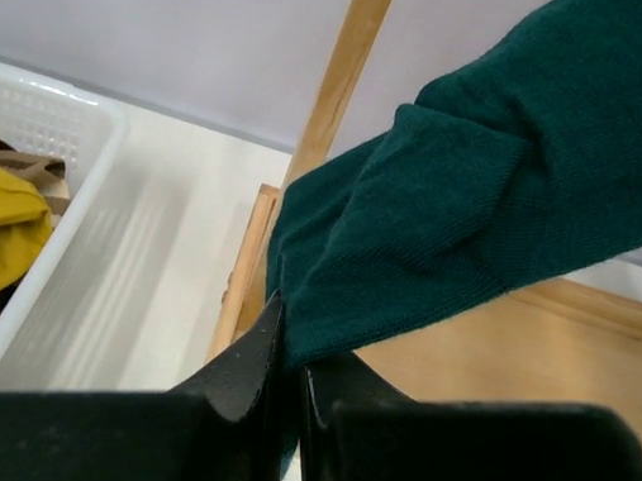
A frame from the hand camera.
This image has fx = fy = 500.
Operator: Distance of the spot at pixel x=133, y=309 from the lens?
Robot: 43.1 centimeters
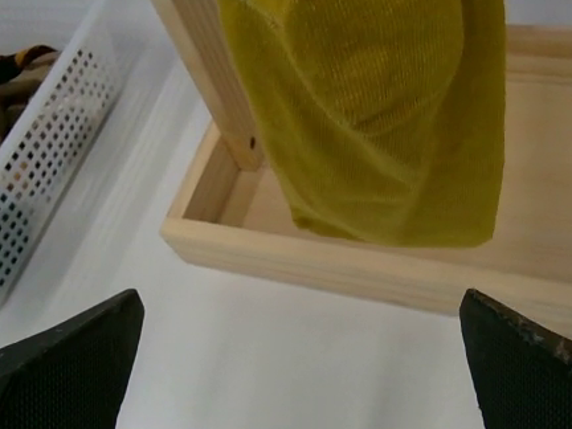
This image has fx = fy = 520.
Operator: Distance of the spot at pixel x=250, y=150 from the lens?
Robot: 43.7 centimeters
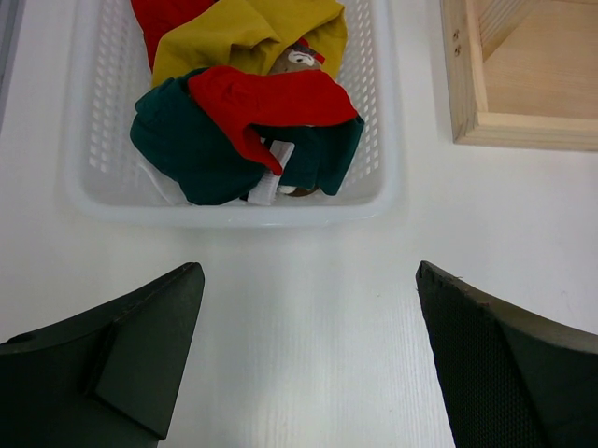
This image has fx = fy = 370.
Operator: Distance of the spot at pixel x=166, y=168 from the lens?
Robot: 32.9 centimeters
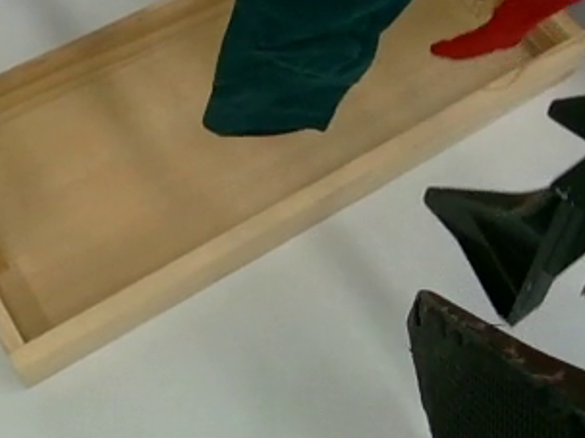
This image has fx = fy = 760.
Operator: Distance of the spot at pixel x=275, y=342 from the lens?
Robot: 59.3 centimeters
